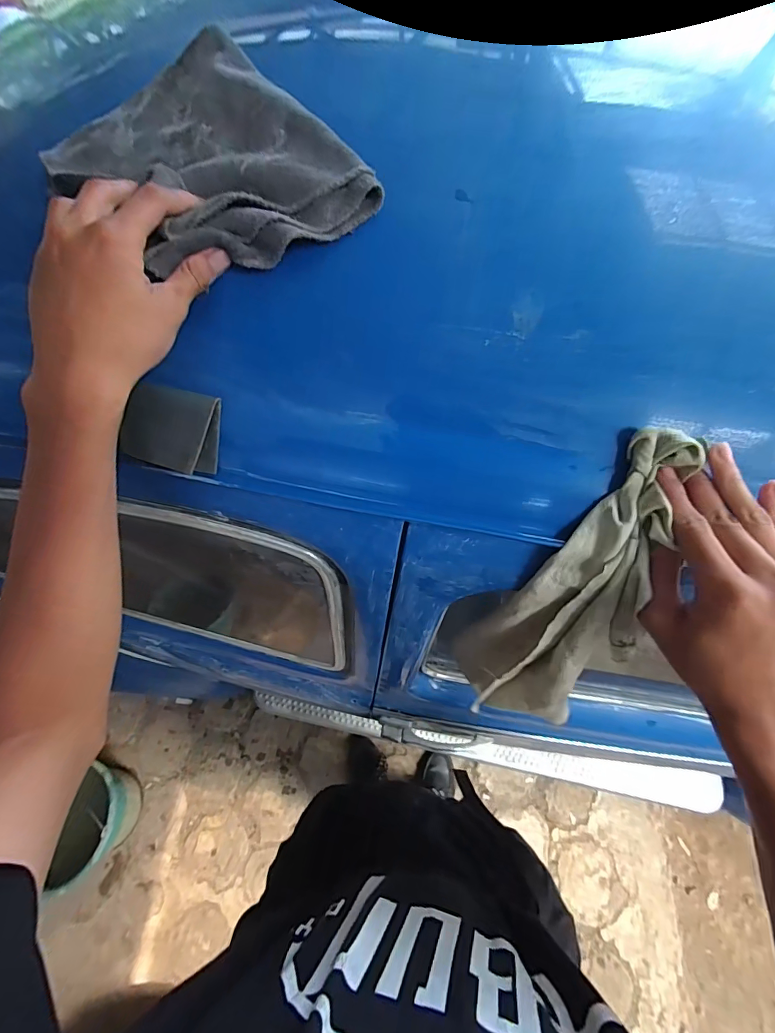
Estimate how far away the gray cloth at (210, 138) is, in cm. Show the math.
Edge pixels: (177, 57), (353, 232)
Physical size ≈ 17.4 cm
Size in the image = √((353 - 177)² + (232 - 57)²) = 248 px
Focal length ≈ 420 px
Distance = focal length × physical size / size in the image = 420 × 17.4 / 248 = 29.5 cm
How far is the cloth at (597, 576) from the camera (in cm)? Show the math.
Edge pixels: (703, 444), (474, 710)
Physical size ≈ 28.4 cm
Size in the image = √((703 - 474)² + (710 - 444)²) = 351 px
Distance = focal length × physical size / size in the image = 420 × 28.4 / 351 = 34.0 cm
